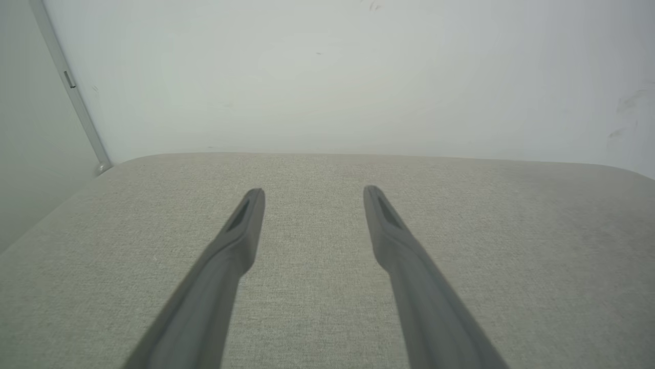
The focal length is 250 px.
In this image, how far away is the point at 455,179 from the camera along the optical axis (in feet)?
1.338

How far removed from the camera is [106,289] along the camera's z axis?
0.220 meters

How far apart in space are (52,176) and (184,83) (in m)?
0.342

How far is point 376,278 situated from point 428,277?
19.0 cm

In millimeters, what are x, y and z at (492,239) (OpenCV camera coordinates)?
(193, 73, 288)

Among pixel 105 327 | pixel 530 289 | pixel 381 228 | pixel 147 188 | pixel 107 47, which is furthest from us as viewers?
pixel 107 47

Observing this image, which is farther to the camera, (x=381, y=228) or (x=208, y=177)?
(x=208, y=177)

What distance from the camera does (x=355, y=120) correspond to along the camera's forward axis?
2.024 feet

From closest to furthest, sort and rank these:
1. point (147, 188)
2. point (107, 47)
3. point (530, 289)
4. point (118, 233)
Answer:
1. point (530, 289)
2. point (118, 233)
3. point (147, 188)
4. point (107, 47)

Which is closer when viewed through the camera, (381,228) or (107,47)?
(381,228)

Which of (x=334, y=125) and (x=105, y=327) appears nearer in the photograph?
(x=105, y=327)

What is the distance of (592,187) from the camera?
0.412 metres

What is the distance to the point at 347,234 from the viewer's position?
286mm

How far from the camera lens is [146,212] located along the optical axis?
0.311 metres

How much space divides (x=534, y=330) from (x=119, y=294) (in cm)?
36.2

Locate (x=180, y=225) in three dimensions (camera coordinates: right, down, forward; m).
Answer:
(-0.170, 0.057, 0.293)

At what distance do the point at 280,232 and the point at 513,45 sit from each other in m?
0.634

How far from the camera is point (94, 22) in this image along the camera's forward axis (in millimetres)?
491

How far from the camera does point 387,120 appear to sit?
0.619 meters

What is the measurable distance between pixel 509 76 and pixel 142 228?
2.492 ft

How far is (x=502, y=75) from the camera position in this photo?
0.570 m

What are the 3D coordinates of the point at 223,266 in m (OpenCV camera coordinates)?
(-0.028, 0.025, 0.070)

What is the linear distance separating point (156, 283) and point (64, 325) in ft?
0.237
